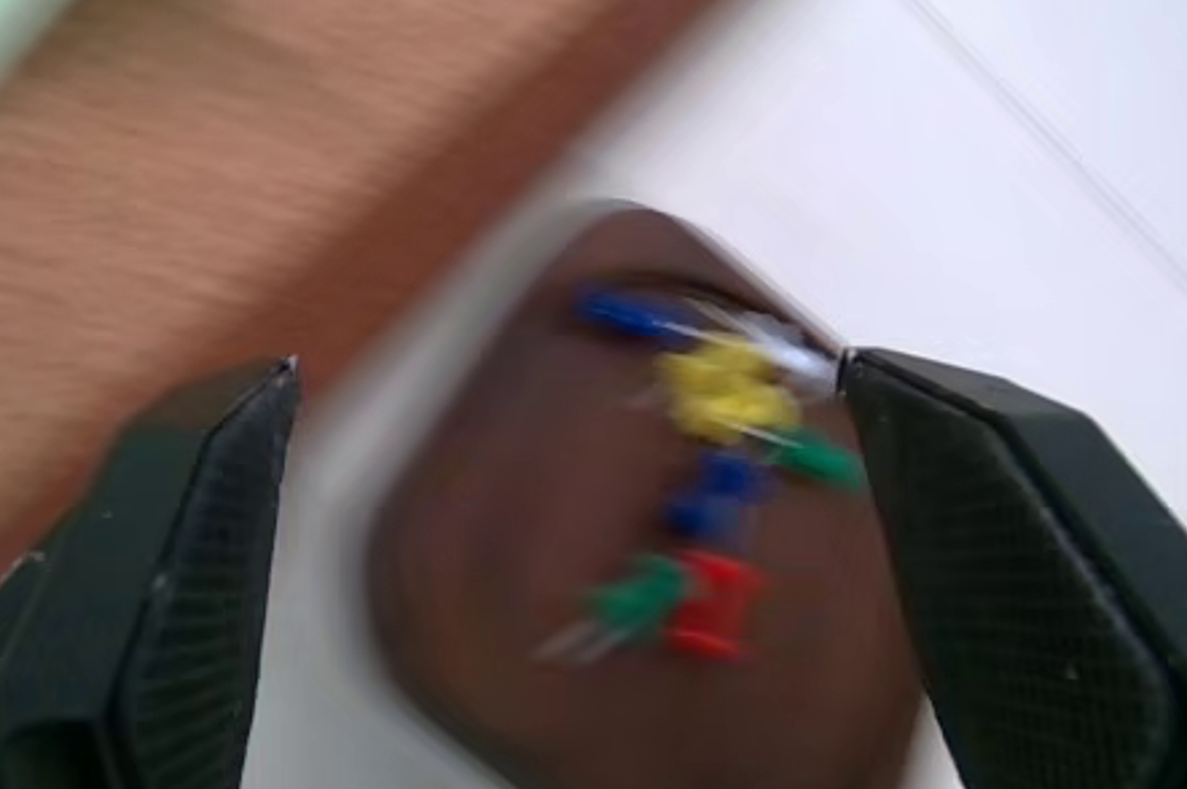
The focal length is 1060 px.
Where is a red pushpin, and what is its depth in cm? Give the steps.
Pixel: (710, 615)
Edge pixels: (706, 656), (721, 555)
Apparent size = sqrt((721 - 706)**2 + (656 - 555)**2) = 102 px
True size ~ 1.5 cm
Distance from the camera = focal length * true size / apparent size = 1060 * 1.5 / 102 = 15.6 cm
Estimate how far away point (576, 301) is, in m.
0.166
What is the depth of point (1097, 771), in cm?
6.4
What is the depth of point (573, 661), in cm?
14.2
